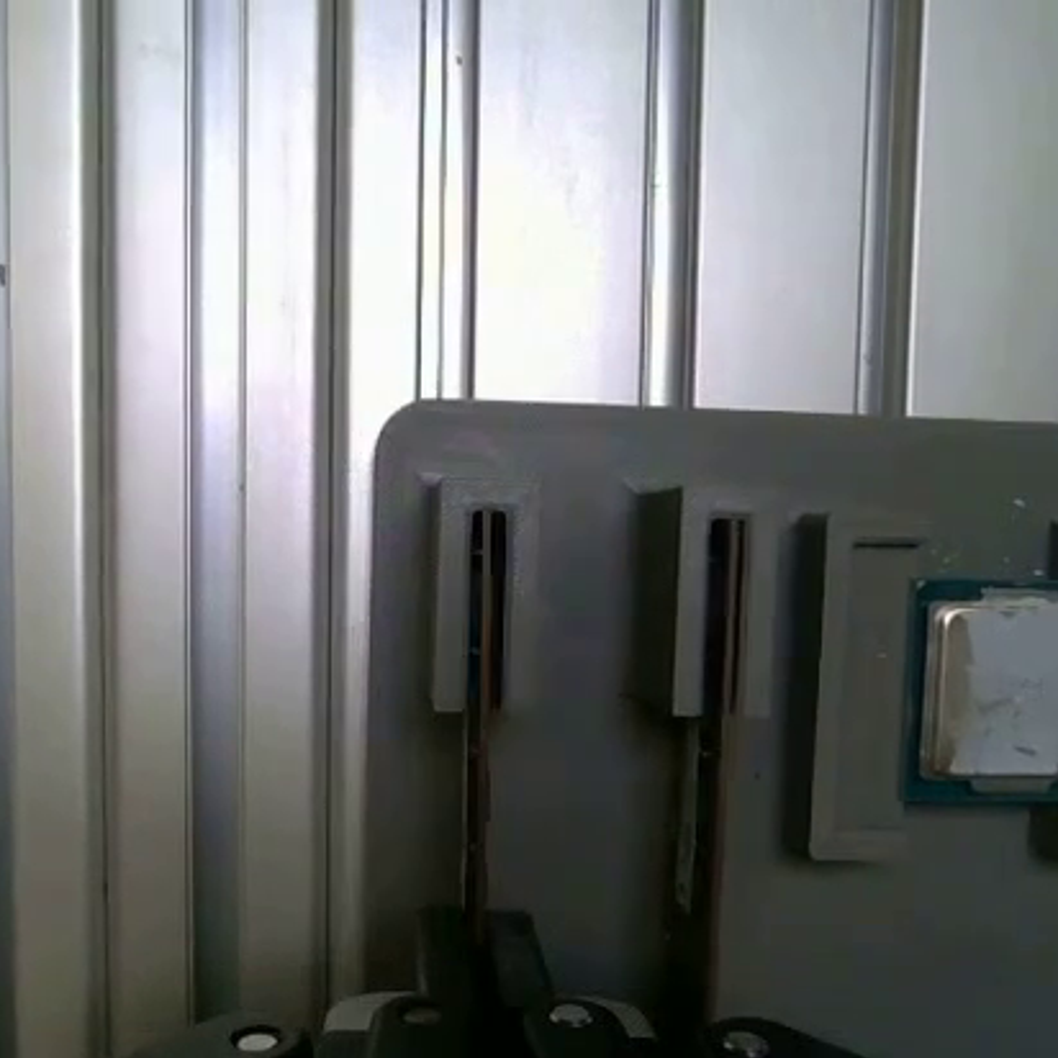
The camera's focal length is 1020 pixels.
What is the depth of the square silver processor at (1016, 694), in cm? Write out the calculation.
True size ≈ 3.3 cm
Edge pixels: (1012, 788), (1022, 591)
Size in the image = √((1022 - 1012)² + (788 - 591)²) = 197 px
Distance from the camera = focal length × true size / size in the image = 1020 × 3.3 / 197 = 17.1 cm
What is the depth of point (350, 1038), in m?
0.116
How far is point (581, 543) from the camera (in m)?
0.167
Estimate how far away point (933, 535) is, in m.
0.167
